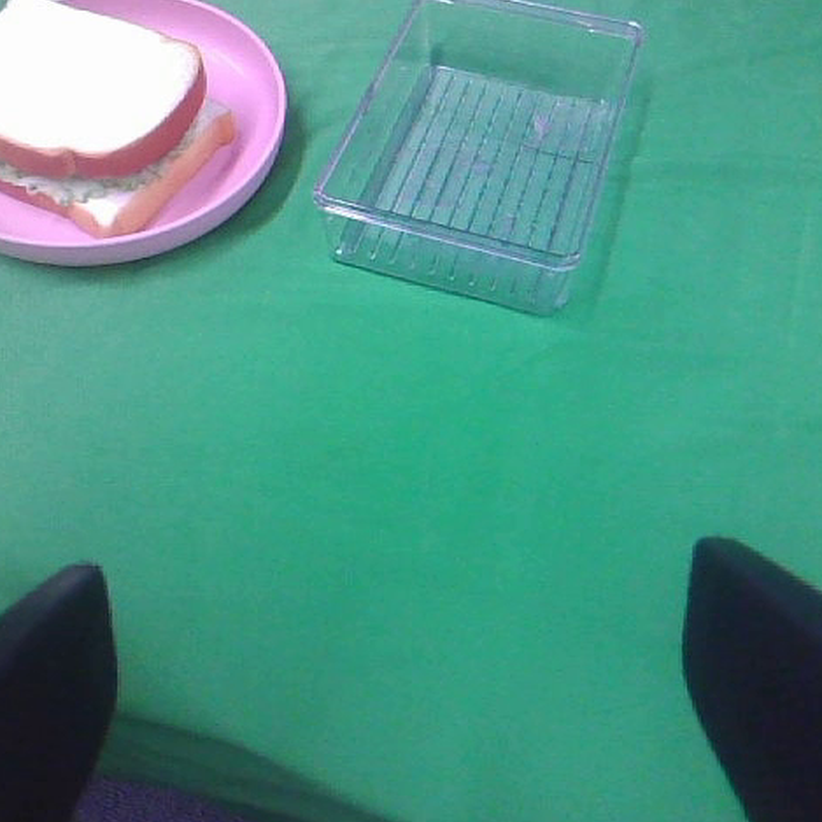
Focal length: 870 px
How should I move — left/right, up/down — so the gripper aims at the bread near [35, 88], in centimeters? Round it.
Slide 17cm left and 5cm up.

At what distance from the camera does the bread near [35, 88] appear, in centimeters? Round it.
45cm or so.

